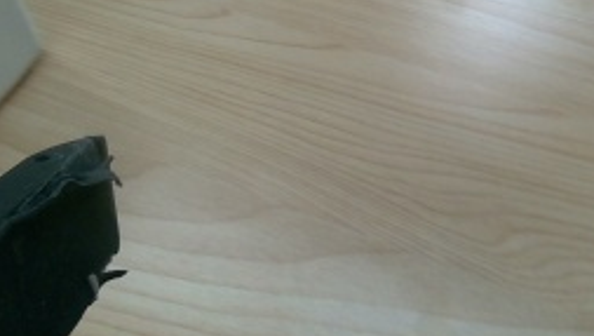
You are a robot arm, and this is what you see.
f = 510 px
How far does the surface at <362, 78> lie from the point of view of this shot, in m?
Approximately 0.249m
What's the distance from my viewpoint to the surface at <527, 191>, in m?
Approximately 0.218m
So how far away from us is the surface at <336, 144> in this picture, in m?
Approximately 0.229m
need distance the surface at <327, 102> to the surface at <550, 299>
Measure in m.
Approximately 0.125m
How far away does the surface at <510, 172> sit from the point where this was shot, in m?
Approximately 0.223m
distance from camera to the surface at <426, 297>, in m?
Approximately 0.195m
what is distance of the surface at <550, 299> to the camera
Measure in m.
Approximately 0.195m
